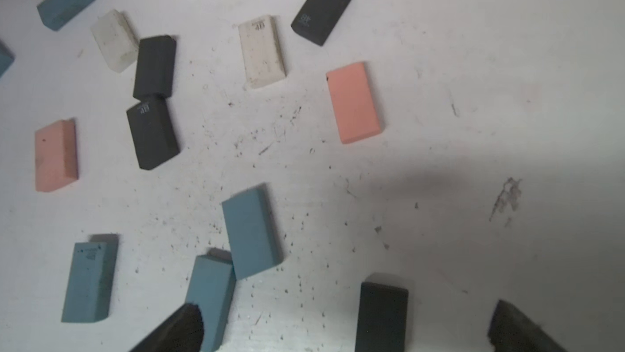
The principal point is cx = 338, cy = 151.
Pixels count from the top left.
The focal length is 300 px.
If the gripper's fingertips are the origin and the axes are the camera's (x right, y up, z backward), what are the teal eraser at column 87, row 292's coordinates in cm?

(-16.1, -3.3, -9.1)

